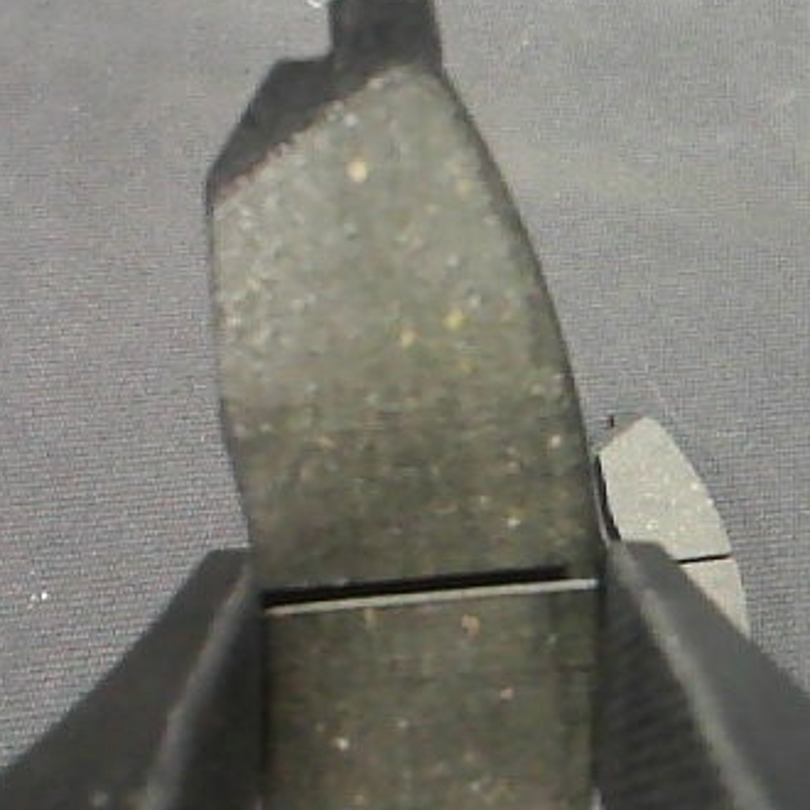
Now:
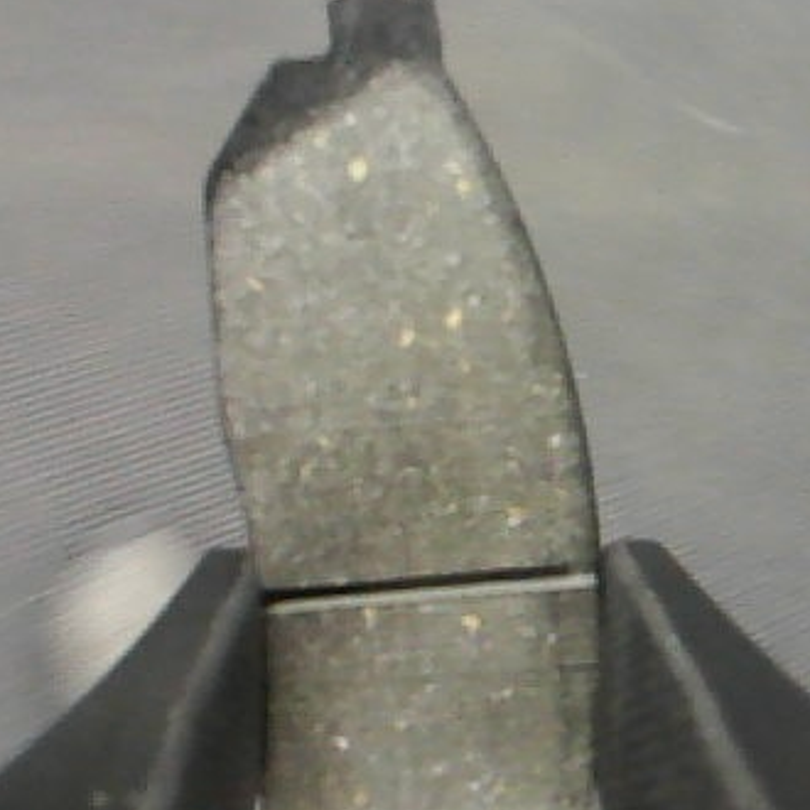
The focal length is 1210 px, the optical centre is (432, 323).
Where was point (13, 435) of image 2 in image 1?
[578, 342]
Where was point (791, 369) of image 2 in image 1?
out of view
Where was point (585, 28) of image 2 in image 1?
out of view
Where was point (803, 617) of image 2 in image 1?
out of view
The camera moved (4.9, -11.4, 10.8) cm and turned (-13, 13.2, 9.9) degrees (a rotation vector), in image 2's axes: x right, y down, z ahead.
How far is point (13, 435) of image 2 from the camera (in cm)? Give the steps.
In image 1: (578, 342)
Lens distortion: small
With the camera's turn undone = (578, 342) rotated by (13, -13.2, -9.9) degrees = (275, 62)
Shift in y = 62 - 435 = -373 px
Pixels from centre = 62 - 323 = -261 px
Depth = (focal length * move down - pixels from centre * move ahead) / shift = (1210 * (-11.4) - (-261) * 10.8) / (-373) = (-13794 - (-2818.8)) / (-373) = -10975.2 / (-373) = 29.4 cm
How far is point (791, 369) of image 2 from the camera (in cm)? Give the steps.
In image 1: out of view, so can't triangulate
Depth by eye ~ 34.8 cm
